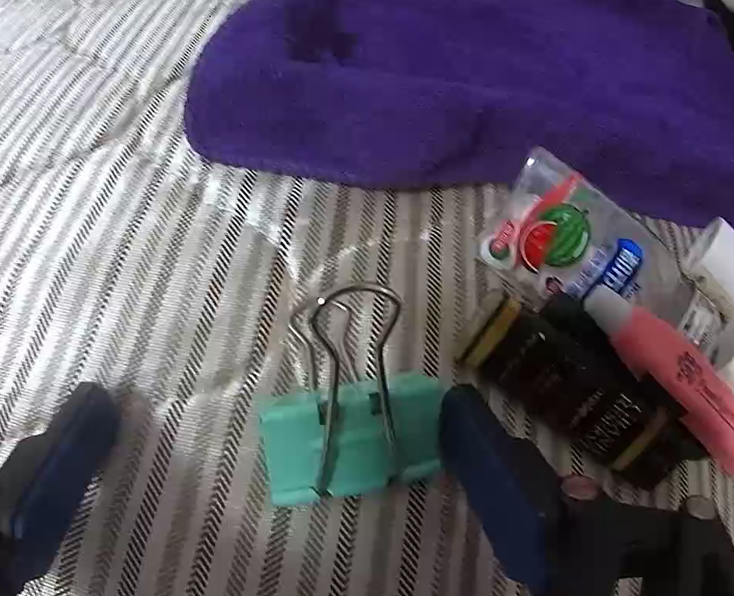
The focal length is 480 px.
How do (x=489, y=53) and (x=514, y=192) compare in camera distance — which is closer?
(x=514, y=192)

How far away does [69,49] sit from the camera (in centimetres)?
17.8

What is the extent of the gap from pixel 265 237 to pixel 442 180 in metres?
0.06

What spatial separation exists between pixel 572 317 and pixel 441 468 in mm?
52

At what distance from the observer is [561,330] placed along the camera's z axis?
12.4 cm

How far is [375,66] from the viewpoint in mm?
186

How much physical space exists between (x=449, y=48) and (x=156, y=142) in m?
0.14

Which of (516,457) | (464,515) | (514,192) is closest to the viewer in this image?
(516,457)

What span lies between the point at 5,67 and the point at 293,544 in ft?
0.80

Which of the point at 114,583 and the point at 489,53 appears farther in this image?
the point at 489,53

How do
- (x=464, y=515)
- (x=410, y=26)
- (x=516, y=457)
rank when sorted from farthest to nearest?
(x=410, y=26) → (x=464, y=515) → (x=516, y=457)

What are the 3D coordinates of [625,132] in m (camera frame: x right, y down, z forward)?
(0.094, -0.055, 0.144)

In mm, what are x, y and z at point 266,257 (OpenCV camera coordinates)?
(-30, -12, 138)

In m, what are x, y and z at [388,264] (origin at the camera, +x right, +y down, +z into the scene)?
(0.006, -0.010, 0.144)

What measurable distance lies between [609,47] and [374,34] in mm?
164

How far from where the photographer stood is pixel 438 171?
0.15m

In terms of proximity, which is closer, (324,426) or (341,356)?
(324,426)

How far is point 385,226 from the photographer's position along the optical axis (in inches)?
5.97

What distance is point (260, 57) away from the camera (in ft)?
0.43

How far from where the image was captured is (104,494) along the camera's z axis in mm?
97

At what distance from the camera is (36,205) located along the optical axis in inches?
5.22

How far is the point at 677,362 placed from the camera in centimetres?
10.6

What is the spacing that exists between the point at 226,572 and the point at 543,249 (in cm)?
11.7
